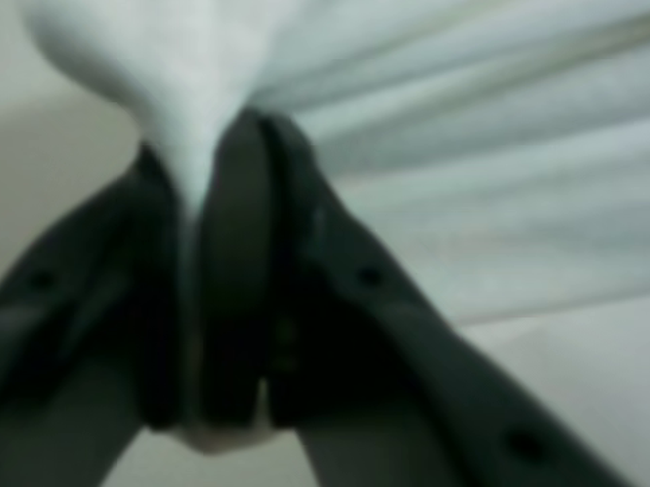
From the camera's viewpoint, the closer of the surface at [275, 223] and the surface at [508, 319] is the surface at [275, 223].
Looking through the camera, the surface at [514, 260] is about 210 mm away.
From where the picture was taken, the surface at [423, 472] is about 71 mm away.
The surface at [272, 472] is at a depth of 247 mm.
